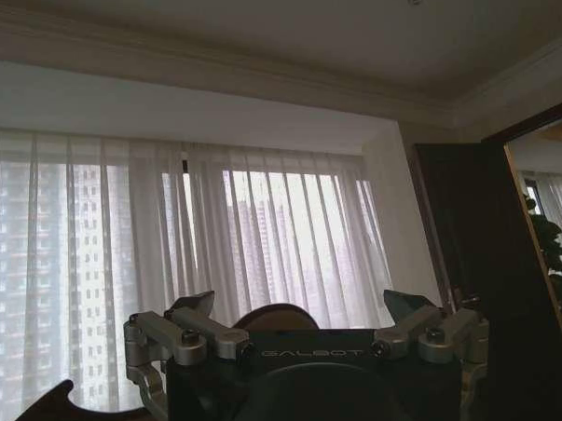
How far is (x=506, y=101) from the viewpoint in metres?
2.666

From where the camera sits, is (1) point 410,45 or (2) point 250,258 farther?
(2) point 250,258

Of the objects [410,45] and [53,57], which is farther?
[410,45]

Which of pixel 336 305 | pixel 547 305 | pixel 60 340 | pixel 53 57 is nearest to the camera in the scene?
pixel 53 57

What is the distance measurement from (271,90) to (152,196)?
111.0 cm

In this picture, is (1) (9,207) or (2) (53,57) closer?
(2) (53,57)

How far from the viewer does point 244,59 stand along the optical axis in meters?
2.078

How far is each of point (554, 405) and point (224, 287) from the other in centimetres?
226.9

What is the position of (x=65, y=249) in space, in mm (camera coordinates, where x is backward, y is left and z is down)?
(-2204, 1299, 233)

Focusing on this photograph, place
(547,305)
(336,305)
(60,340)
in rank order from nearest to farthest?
(60,340) → (547,305) → (336,305)

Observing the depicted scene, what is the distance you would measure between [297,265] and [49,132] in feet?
6.473

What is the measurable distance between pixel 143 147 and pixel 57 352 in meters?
1.400

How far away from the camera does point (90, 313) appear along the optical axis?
2171mm

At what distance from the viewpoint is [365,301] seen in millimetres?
3220

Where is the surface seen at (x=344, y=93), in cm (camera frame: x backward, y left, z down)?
(-245.1, -42.3, -78.0)

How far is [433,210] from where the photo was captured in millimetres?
2411

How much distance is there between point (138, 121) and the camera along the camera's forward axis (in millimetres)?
2237

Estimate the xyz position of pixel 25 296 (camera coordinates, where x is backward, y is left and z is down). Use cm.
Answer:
(-204.1, 143.1, 48.4)

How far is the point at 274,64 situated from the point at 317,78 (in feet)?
1.029

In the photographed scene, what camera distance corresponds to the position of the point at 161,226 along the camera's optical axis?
8.304ft

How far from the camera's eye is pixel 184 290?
2475 mm

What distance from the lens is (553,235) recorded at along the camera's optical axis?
10.216ft

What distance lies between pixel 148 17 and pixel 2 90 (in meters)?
0.785
